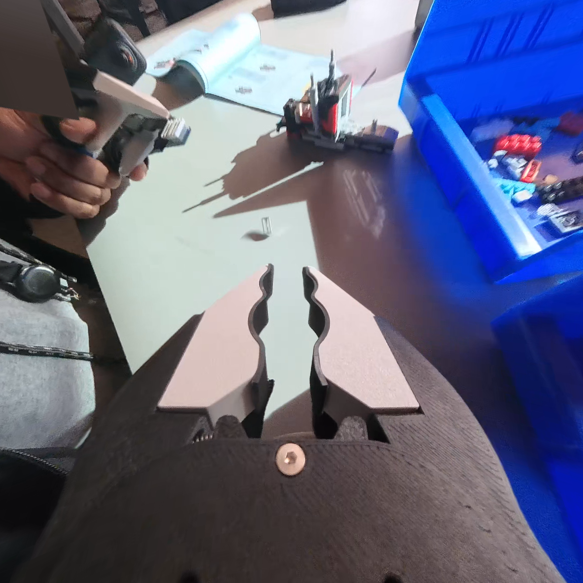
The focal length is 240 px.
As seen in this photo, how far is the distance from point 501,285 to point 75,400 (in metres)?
0.346

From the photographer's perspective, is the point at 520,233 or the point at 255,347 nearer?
the point at 255,347

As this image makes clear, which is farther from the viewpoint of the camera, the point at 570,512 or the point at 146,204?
the point at 146,204

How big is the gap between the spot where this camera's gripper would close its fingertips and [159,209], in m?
0.197

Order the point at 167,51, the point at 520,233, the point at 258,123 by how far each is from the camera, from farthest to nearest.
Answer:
the point at 167,51 > the point at 258,123 > the point at 520,233

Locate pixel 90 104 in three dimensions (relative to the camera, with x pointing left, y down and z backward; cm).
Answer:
(16.9, -15.7, -20.6)

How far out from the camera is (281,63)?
0.352m

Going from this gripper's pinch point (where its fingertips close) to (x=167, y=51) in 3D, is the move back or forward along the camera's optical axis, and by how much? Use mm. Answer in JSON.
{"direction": "forward", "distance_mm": 263}

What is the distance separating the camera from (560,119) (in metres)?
0.233

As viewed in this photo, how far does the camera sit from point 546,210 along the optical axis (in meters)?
0.196

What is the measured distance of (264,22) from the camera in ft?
1.356

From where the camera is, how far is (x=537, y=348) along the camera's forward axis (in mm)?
119

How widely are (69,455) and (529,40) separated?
0.477m

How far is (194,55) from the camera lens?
0.324 meters

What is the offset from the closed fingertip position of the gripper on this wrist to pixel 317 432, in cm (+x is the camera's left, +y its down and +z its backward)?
(-1.9, 10.8, -0.8)

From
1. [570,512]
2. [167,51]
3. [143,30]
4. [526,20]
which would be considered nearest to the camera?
[570,512]

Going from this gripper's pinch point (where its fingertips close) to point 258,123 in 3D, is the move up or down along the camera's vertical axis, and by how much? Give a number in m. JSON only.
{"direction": "up", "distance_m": 0.195}

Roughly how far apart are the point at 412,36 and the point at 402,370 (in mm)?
475

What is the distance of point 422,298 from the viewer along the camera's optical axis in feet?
0.618

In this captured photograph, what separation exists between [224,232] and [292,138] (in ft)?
0.474

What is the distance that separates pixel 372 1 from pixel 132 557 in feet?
2.089

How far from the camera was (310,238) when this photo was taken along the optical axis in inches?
8.86

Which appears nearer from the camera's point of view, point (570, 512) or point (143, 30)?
point (570, 512)

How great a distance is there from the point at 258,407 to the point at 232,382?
0.115 metres

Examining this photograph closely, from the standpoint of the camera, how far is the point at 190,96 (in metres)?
0.350

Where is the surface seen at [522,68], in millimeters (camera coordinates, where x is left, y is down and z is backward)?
(-209, -203, -222)

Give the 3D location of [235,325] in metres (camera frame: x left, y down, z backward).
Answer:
(0.021, 0.012, -0.090)
